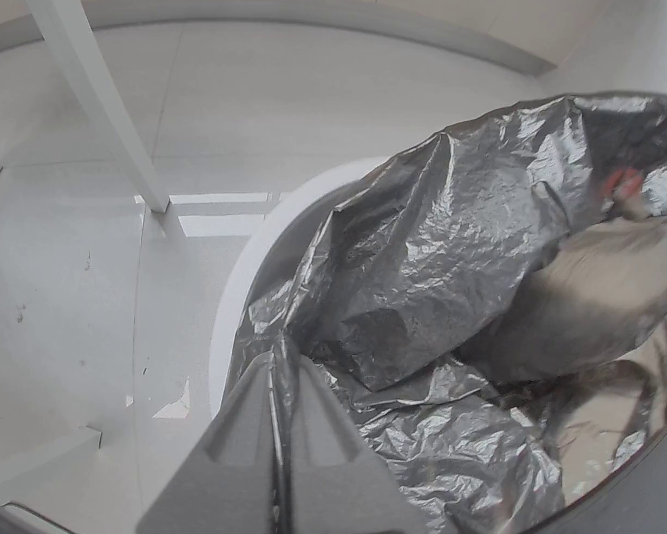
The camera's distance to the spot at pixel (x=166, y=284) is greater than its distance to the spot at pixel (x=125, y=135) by 5.2 in.
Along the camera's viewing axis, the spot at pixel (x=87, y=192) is 12.7 in out.
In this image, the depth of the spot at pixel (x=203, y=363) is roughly 13.0 in.
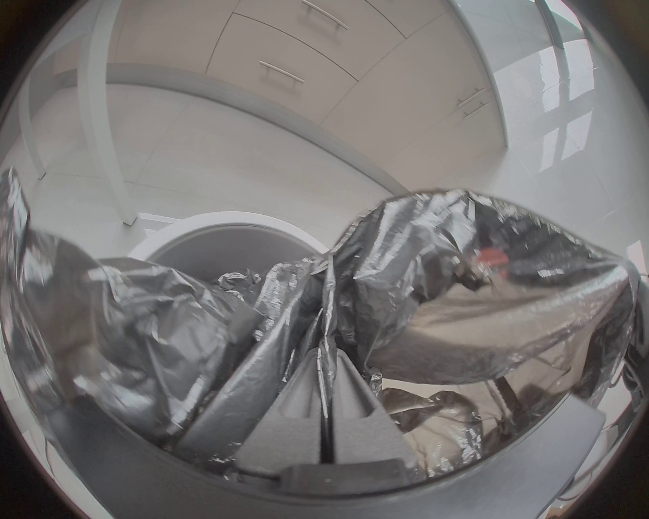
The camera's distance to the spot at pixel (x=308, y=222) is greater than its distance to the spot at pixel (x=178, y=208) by 8.8 in.
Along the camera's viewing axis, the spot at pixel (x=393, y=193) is 42.9 in out.
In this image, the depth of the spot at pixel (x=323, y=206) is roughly 23.6 in.
